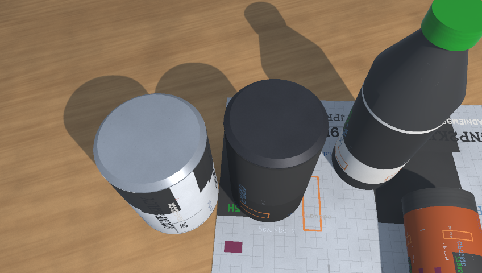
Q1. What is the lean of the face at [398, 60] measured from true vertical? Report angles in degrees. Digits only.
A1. 25

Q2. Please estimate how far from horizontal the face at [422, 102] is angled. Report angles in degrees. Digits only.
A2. 65

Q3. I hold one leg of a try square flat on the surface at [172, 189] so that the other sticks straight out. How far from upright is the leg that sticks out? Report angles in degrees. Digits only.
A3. 90

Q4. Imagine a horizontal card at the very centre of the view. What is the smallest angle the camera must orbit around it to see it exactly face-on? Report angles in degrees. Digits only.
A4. 30

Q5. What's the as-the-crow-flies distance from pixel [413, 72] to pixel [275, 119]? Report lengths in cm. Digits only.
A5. 8

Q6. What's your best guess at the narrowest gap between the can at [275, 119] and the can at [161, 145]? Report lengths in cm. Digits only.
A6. 1

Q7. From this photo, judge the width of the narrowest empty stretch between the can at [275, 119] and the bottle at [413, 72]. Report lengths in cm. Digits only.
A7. 3

